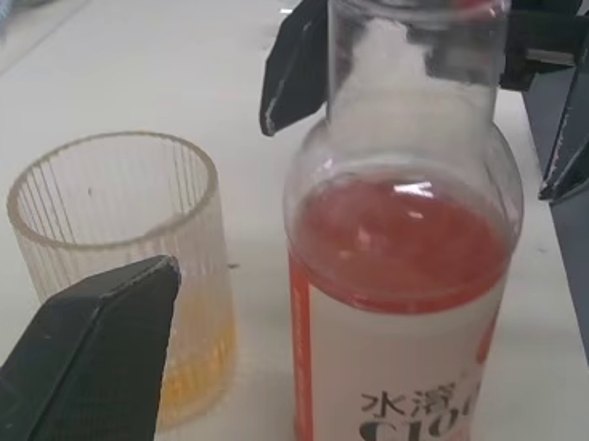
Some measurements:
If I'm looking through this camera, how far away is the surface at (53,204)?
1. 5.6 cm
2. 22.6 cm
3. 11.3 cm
2
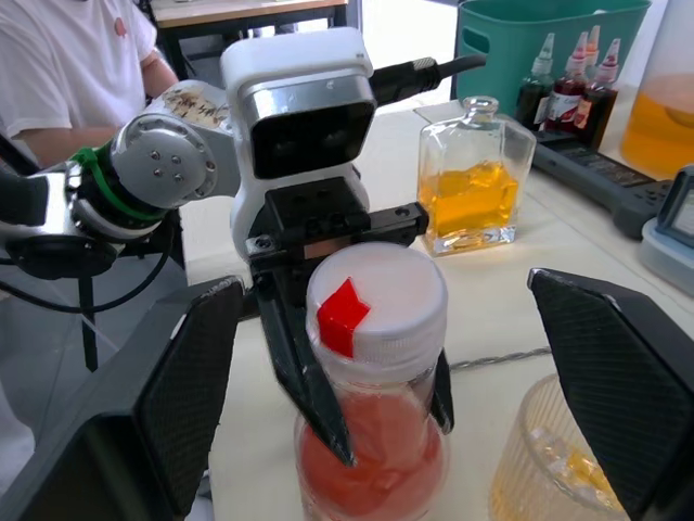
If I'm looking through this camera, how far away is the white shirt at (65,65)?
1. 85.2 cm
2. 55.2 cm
1
